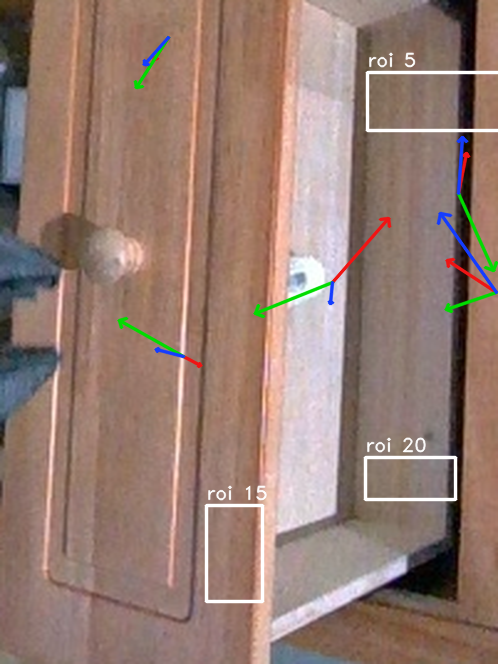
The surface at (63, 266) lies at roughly 44.8 centimeters from the camera.
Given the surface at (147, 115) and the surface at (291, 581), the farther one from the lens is the surface at (291, 581).
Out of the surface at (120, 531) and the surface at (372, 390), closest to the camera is the surface at (120, 531).
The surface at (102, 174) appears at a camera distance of 43.5 centimeters.
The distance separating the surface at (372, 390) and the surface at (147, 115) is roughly 30.2 centimeters.
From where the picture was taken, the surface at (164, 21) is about 41.6 centimeters away.
